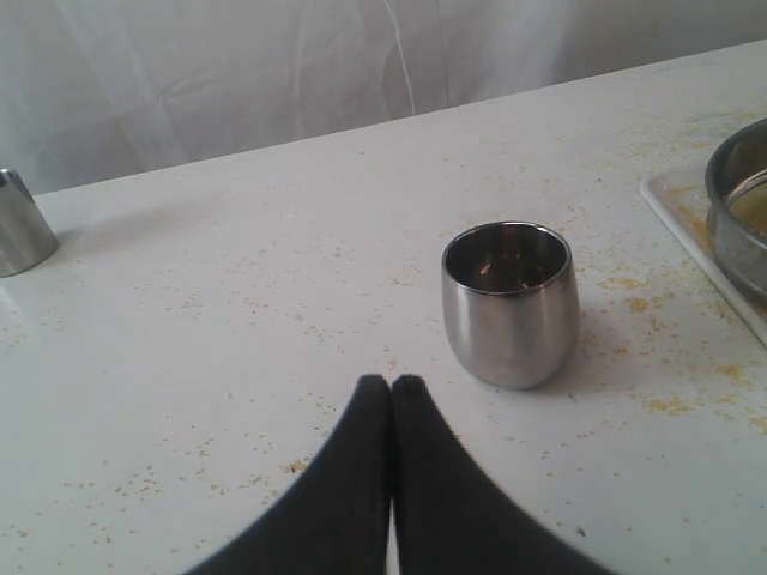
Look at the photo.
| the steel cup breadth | 7 cm |
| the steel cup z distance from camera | 28 cm |
